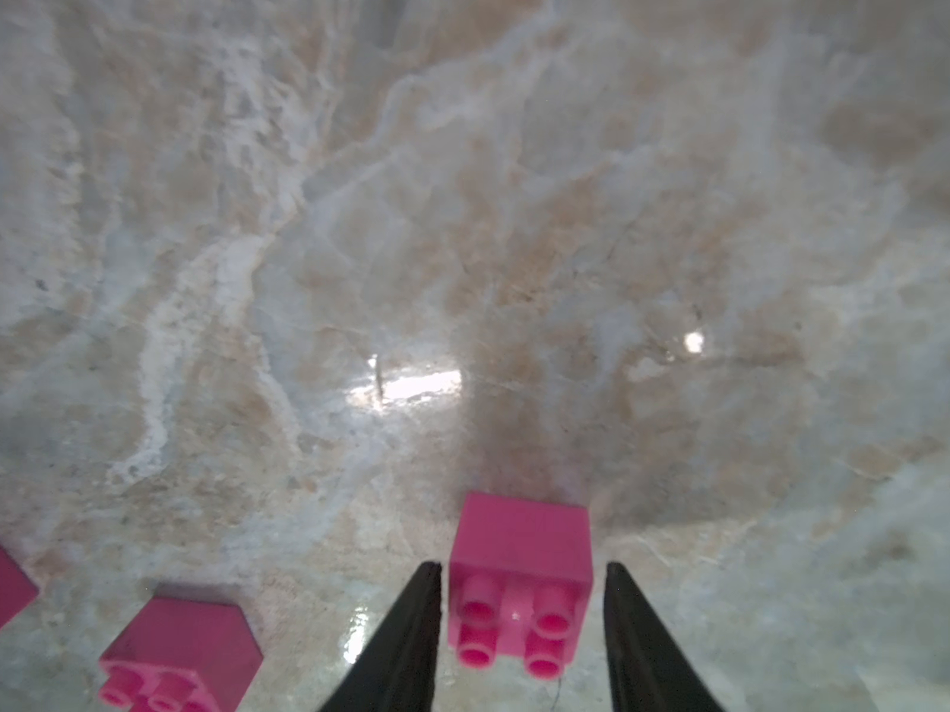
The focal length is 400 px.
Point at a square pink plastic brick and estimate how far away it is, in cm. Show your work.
Position in the image: (520, 555)
Endpoints: (449, 577), (588, 597)
Size in the image = √((588 - 449)² + (597 - 577)²) = 140 px
Actual size ≈ 3.0 cm
Depth = focal length · actual size / size in the image = 400 · 3.0 / 140 = 8.6 cm
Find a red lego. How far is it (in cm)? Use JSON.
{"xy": [183, 658], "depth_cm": 12.0}
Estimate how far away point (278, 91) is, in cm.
6.8
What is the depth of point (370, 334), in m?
0.086
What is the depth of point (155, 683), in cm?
12.1
